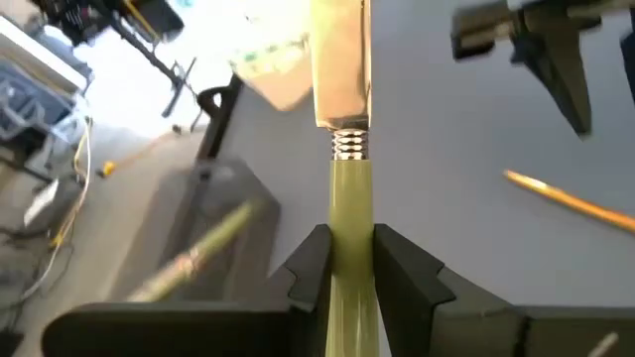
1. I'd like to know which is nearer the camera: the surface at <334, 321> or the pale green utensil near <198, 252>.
the surface at <334, 321>
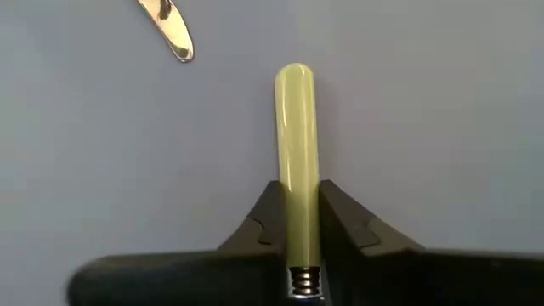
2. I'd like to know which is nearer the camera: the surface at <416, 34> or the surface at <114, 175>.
the surface at <114, 175>
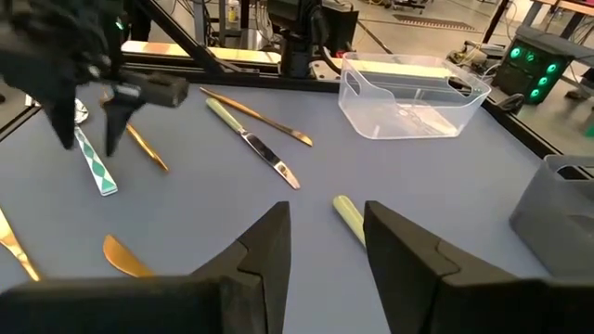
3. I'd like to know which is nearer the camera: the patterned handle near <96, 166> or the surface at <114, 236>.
the surface at <114, 236>
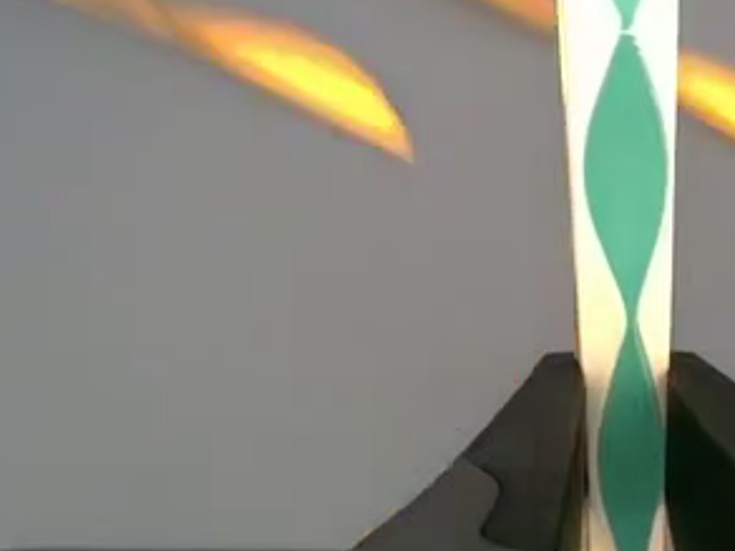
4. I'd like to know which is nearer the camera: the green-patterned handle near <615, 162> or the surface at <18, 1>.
the green-patterned handle near <615, 162>
